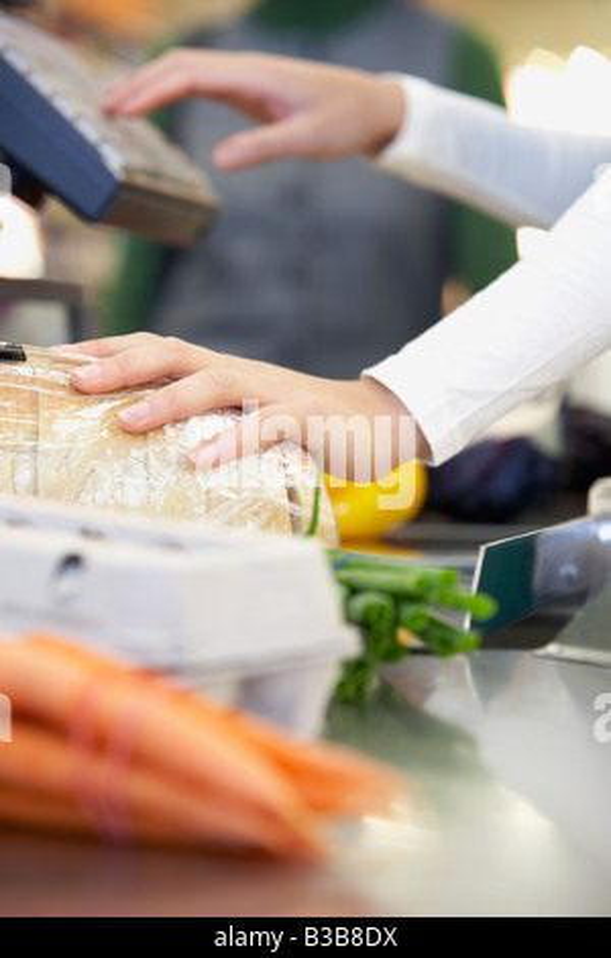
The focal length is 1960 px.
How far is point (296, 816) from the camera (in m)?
0.603
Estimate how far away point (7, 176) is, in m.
1.020
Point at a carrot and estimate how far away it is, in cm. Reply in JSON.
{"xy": [288, 755], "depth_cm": 60.8}
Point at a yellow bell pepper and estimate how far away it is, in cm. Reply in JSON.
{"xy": [379, 502], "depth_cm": 118.1}
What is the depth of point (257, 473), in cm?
84.9
